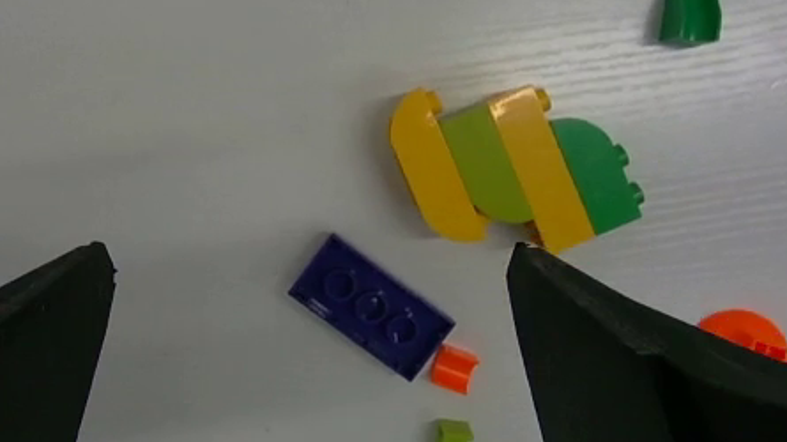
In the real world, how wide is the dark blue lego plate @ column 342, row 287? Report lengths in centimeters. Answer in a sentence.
The width of the dark blue lego plate @ column 342, row 287 is 3.1 centimeters.

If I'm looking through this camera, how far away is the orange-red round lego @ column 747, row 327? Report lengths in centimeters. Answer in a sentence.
Measured from the camera, the orange-red round lego @ column 747, row 327 is 28.9 centimeters away.

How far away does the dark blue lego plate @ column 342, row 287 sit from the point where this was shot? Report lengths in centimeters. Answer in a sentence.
The depth of the dark blue lego plate @ column 342, row 287 is 29.3 centimeters.

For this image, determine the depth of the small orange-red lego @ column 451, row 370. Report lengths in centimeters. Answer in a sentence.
From the viewpoint of this photo, the small orange-red lego @ column 451, row 370 is 29.4 centimeters away.

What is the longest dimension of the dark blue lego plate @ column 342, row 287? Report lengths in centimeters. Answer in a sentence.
In the real world, the longest dimension of the dark blue lego plate @ column 342, row 287 is about 6.4 centimeters.

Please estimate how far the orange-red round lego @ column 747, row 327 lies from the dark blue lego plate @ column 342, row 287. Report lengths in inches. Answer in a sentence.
Going straight from the orange-red round lego @ column 747, row 327 to the dark blue lego plate @ column 342, row 287 covers 6.7 inches.

